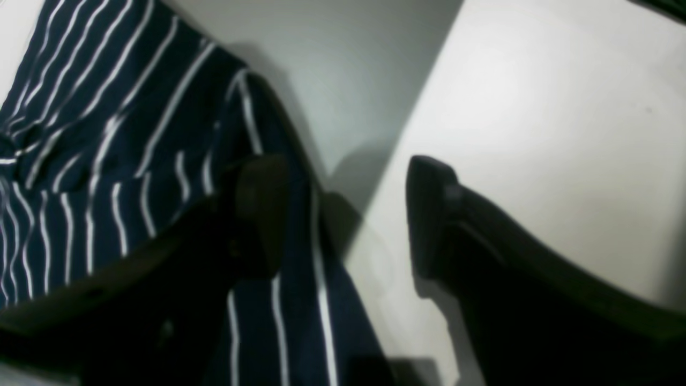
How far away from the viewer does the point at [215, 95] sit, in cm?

15

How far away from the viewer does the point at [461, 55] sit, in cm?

12

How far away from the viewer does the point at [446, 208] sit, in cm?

8

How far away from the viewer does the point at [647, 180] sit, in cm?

10

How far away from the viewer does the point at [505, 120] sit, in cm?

12

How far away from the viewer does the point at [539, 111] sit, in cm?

11

